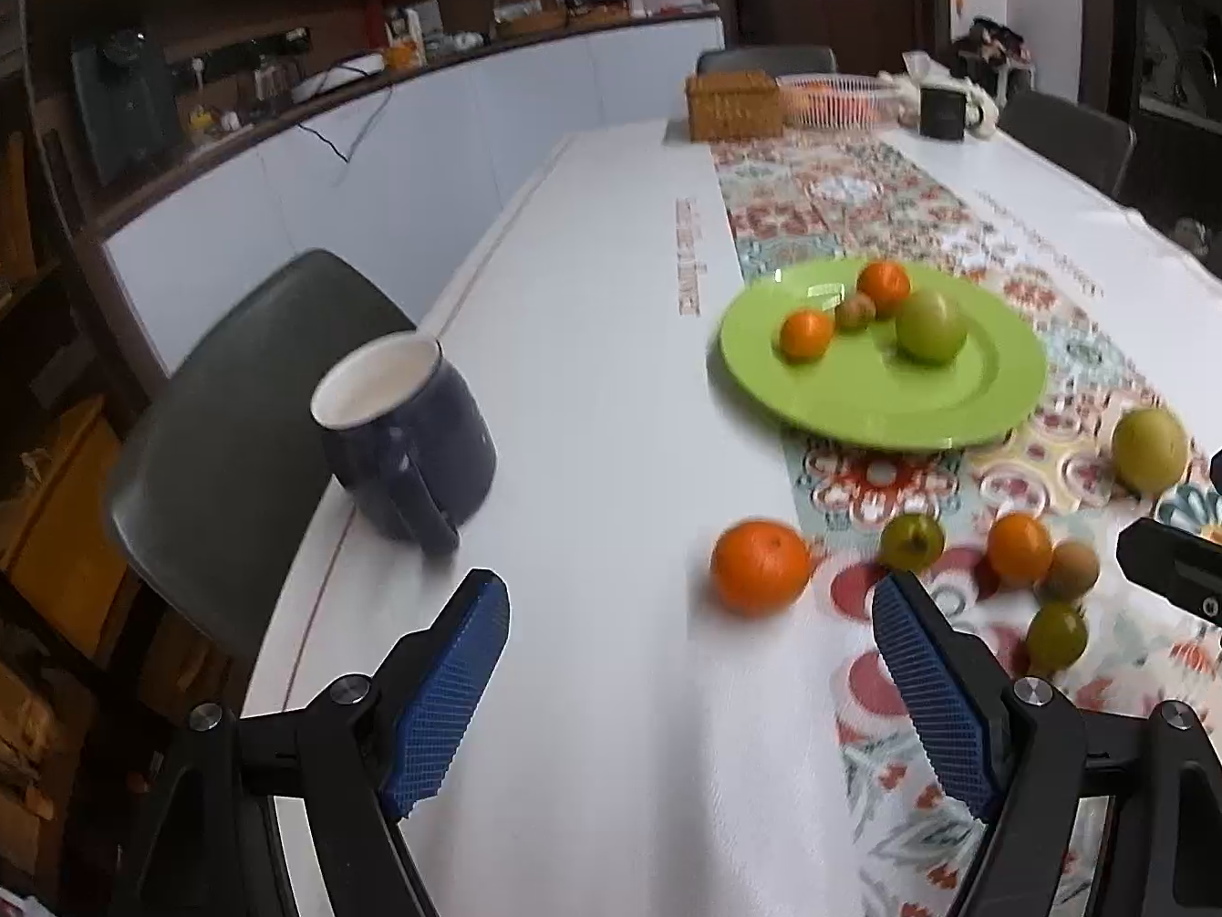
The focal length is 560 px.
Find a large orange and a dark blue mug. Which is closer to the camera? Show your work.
Large orange: at (760, 560), depth ≈ 21.4 cm
Dark blue mug: at (405, 437), depth ≈ 23.7 cm
Comparison: 21.4 < 23.7
Closer to the camera: large orange
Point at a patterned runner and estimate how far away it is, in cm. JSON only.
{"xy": [800, 198], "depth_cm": 60.2}
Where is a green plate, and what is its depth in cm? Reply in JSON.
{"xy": [861, 391], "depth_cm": 32.8}
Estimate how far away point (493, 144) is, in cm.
175.1
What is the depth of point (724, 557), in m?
0.22
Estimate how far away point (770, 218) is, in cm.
55.9
